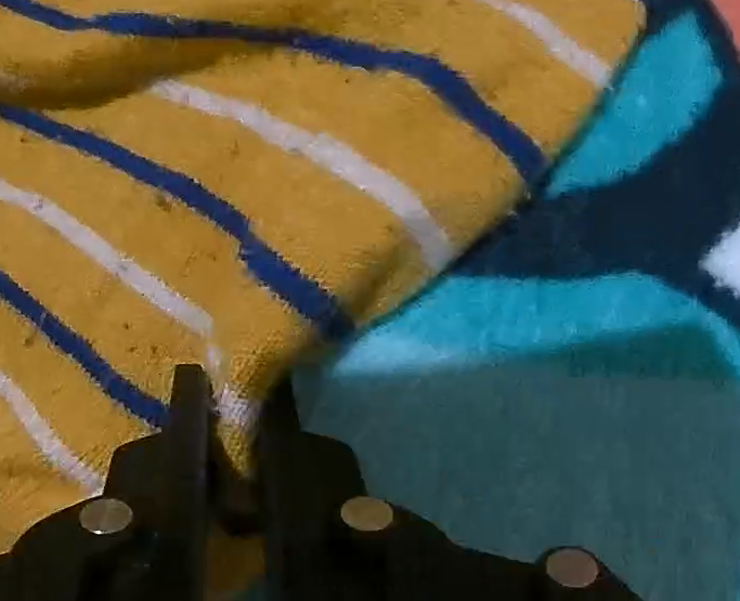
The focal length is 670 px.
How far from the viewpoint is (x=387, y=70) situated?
136 millimetres

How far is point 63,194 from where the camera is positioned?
14.2cm

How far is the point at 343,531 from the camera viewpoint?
8.4 centimetres

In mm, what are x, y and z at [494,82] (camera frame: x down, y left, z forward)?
(-44, -27, 134)

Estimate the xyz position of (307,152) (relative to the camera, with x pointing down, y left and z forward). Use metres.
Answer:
(-0.030, 0.013, 0.135)

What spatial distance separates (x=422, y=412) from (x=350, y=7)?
0.091 meters

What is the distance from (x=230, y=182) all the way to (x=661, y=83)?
0.106 metres

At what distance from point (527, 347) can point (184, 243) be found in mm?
78

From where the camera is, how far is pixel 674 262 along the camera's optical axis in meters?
0.142

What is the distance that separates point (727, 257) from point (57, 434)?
0.156 meters

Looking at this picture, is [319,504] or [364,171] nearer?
[319,504]

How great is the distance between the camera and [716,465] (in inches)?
5.35

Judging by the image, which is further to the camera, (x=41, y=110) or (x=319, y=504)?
(x=41, y=110)

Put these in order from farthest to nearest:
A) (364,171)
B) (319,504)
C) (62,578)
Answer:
(364,171), (319,504), (62,578)

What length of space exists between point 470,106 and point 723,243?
2.70 inches

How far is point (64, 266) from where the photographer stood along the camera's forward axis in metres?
0.139

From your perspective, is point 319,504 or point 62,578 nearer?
point 62,578

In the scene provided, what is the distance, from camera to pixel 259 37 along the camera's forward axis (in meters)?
0.141

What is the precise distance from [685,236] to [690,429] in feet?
0.141

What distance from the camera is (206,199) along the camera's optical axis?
136 mm

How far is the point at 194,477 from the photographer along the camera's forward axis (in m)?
0.091

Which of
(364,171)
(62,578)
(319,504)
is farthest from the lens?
(364,171)

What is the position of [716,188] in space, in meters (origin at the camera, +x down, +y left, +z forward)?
(-0.023, -0.084, 0.142)
